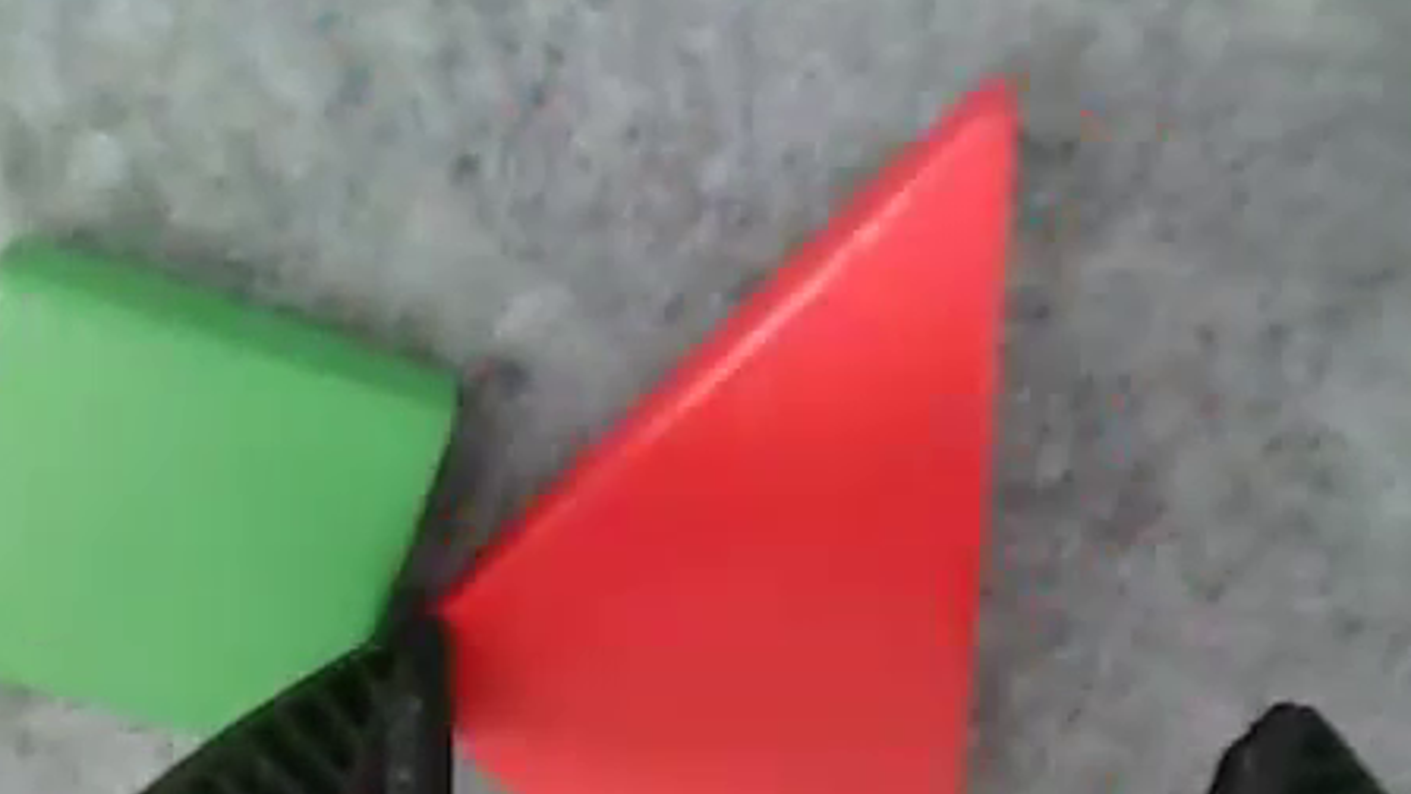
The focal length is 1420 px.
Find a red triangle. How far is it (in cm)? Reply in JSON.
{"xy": [776, 603], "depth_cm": 11.5}
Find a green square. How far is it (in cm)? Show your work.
Location: (181, 489)
Opposite edges: (122, 714), (236, 301)
Span in pixels = √((236 - 122)² + (714 - 301)²) = 428 px
Physical span ≈ 3.6 cm
Distance = focal length · physical span / span in pixels = 1420 · 3.6 / 428 = 11.9 cm
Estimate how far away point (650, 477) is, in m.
0.111
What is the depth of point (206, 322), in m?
0.109
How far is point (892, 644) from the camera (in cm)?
11.6
